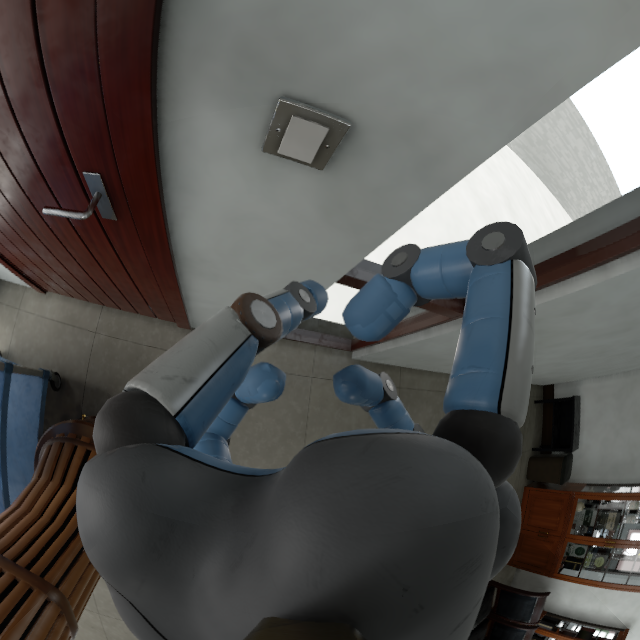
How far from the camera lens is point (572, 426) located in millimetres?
1848

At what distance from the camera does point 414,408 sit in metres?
1.73

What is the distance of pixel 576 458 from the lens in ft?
6.04

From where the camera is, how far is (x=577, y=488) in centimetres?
155.0

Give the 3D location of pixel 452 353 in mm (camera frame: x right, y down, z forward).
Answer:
(666, 168, 1275)

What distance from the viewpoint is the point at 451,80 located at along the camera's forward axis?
0.18 metres

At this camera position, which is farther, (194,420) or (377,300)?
(377,300)

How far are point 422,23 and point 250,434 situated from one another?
4.983ft

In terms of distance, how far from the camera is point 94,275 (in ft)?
2.49

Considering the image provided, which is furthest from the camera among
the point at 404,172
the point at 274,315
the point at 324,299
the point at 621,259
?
the point at 621,259

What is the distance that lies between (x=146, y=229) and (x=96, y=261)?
393mm

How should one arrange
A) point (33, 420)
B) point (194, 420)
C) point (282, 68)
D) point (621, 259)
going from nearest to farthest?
point (194, 420), point (282, 68), point (621, 259), point (33, 420)

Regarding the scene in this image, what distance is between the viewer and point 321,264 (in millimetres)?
592

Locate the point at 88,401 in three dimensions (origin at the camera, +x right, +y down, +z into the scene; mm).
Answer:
(-1170, 412, 1011)

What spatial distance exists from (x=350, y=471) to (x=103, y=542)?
0.04m

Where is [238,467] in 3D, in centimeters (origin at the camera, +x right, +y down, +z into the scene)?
(-1.8, 3.3, 5.5)

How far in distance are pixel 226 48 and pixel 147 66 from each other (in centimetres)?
8.7

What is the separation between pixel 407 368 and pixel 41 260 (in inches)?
81.16

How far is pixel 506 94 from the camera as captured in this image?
170 mm

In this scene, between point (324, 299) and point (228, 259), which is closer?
point (324, 299)

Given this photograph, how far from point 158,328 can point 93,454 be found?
0.71 meters

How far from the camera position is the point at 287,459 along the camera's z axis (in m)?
1.34

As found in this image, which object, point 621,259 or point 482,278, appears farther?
point 621,259
